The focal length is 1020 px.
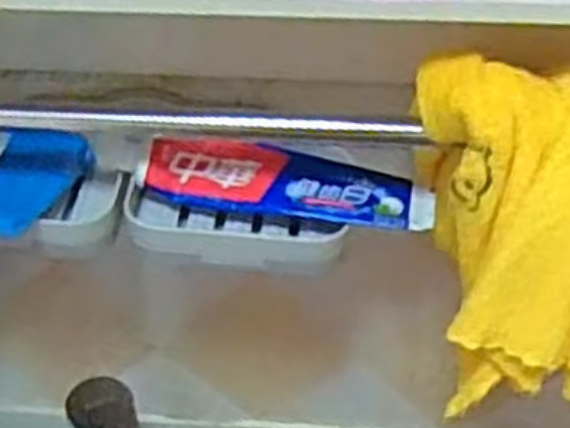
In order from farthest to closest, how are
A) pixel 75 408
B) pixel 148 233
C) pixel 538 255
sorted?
1. pixel 75 408
2. pixel 148 233
3. pixel 538 255

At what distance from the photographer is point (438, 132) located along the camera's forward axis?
0.508 metres

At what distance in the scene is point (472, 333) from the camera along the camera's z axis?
20.43 inches

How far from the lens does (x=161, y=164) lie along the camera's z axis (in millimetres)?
574

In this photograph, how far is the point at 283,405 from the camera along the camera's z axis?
31.69 inches

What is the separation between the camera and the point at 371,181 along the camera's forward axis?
589 mm

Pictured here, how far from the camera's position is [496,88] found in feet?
1.617

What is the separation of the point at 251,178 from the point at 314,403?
286mm

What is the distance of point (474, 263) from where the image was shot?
1.746ft

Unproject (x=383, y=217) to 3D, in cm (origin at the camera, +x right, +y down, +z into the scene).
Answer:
(5.4, 0.2, 56.2)

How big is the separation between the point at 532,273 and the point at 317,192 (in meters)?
0.131

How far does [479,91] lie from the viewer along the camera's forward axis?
1.598ft

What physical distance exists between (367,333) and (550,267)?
0.280 metres

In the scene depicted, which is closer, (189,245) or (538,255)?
(538,255)

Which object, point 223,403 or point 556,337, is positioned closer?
point 556,337

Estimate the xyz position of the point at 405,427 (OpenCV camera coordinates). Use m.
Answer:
(0.094, 0.167, 0.799)

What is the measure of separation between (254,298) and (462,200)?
270 millimetres

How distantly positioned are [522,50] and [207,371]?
0.332 meters

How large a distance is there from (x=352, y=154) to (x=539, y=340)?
16.0 centimetres

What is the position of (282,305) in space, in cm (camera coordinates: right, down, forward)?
(-0.2, 6.8, 75.4)

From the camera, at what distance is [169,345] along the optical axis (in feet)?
2.500

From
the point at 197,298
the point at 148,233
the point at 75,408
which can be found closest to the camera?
the point at 148,233

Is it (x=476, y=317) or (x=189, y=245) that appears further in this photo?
(x=189, y=245)
